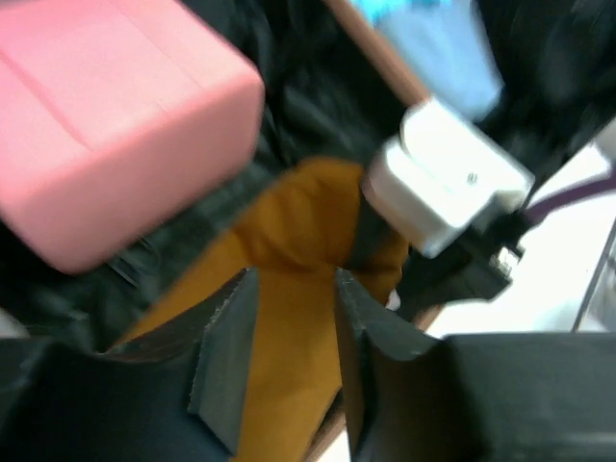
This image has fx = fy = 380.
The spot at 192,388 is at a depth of 7 centimeters.
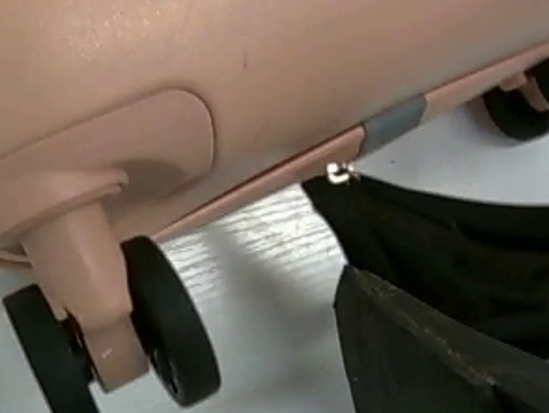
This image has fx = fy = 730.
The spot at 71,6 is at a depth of 18 centimeters.
